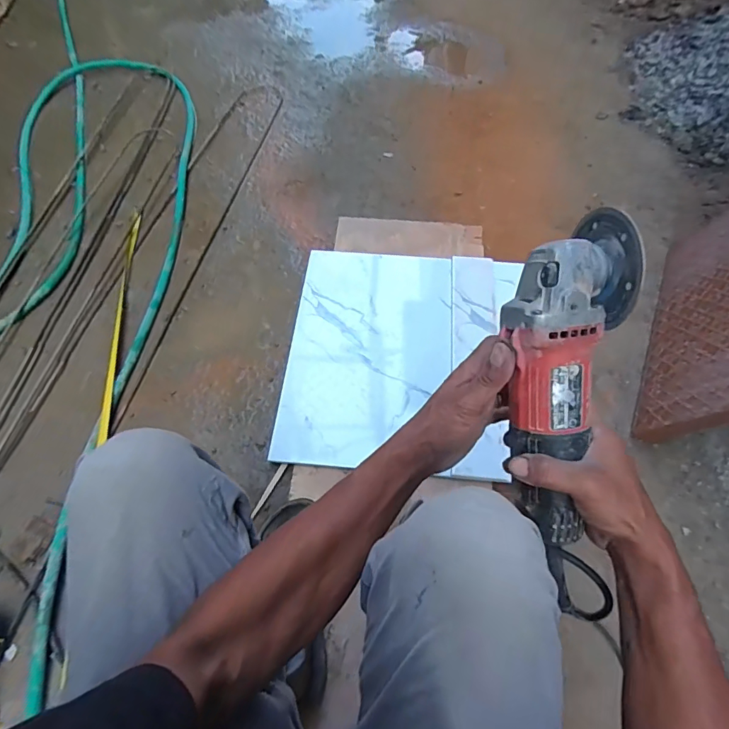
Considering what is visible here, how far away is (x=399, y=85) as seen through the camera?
1.430 m

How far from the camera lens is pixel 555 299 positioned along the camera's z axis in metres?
0.327

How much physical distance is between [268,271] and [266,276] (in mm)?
15

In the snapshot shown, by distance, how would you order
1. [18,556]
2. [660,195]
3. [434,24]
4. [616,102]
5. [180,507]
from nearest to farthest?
[180,507], [18,556], [660,195], [616,102], [434,24]

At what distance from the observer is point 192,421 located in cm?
84.0

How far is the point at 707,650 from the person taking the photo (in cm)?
29.4

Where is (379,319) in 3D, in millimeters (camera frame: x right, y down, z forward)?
(32, -93, 928)

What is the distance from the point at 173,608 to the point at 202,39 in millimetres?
1914

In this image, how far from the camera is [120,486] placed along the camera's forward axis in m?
0.330

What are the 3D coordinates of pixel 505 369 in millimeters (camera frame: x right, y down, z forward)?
(107, 3, 336)

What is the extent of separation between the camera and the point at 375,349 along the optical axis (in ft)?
2.895

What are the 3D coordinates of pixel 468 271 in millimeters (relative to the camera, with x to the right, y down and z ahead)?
(229, -204, 980)

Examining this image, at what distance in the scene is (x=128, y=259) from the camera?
1.051 meters

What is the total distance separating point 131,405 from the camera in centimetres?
86.1

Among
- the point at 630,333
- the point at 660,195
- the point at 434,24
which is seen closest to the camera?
the point at 630,333

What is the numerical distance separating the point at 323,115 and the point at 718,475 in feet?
4.362

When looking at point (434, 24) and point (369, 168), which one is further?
point (434, 24)

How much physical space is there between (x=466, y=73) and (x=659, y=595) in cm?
158.4

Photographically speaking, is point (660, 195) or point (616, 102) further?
point (616, 102)

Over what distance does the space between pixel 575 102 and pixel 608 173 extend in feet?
1.097

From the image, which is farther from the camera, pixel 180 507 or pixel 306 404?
pixel 306 404

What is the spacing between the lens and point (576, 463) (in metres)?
0.346

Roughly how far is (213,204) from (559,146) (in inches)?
37.72
